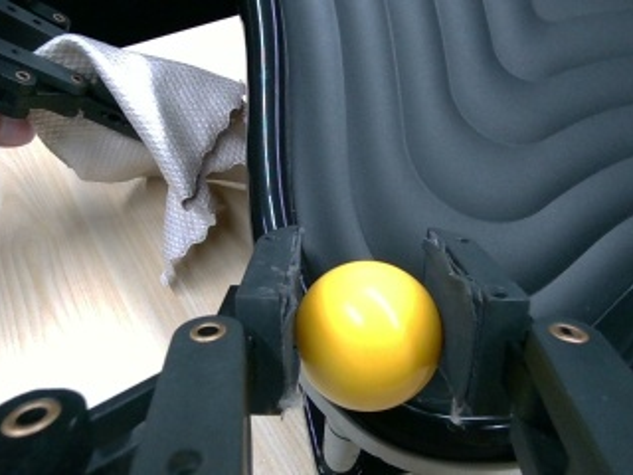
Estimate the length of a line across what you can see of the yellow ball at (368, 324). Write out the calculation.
Real span: about 3.1 cm
Edge pixels: (368, 262), (368, 410)
Span in the image = 410 - 262 = 148 px
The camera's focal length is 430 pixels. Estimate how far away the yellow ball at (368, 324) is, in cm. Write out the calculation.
Depth = focal length * real span / span in the image = 430 * 3.1 / 148 = 9.0 cm
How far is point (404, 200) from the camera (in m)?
0.170
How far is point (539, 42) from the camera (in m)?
0.186
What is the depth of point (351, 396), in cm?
8.8
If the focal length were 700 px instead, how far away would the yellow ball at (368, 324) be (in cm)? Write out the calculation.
Depth = focal length * real span / span in the image = 700 * 3.1 / 148 = 14.7 cm
